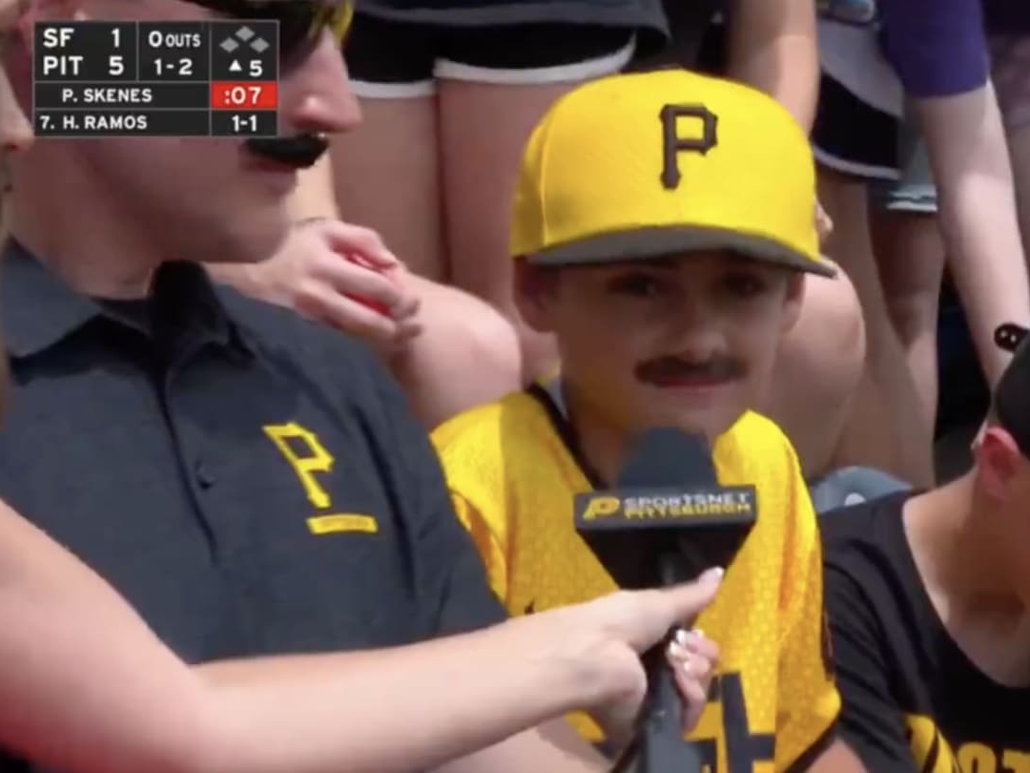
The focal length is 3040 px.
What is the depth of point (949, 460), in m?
2.644
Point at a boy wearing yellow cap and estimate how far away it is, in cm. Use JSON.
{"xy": [670, 351], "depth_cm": 177.9}
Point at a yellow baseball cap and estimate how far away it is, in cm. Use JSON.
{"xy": [667, 175], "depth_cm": 178.2}
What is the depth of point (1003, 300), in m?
2.231
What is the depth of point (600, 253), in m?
1.764
